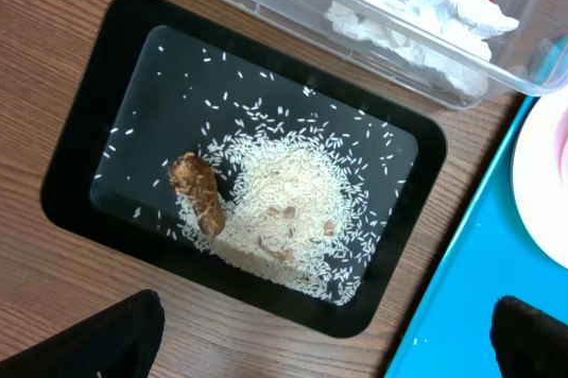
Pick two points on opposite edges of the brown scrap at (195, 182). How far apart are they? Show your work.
Physical span ≈ 6.5 cm
Edges: (178, 157), (224, 226)
Span in the image = √((224 - 178)² + (226 - 157)²) = 83 px
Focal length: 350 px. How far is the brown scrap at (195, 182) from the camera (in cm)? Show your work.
Depth = focal length × physical span / span in the image = 350 × 6.5 / 83 = 27.4 cm
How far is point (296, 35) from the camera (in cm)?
28.5
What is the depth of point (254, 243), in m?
0.30
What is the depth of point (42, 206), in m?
0.25
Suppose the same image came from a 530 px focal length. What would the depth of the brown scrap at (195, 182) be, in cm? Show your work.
Depth = focal length × physical span / span in the image = 530 × 6.5 / 83 = 41.5 cm
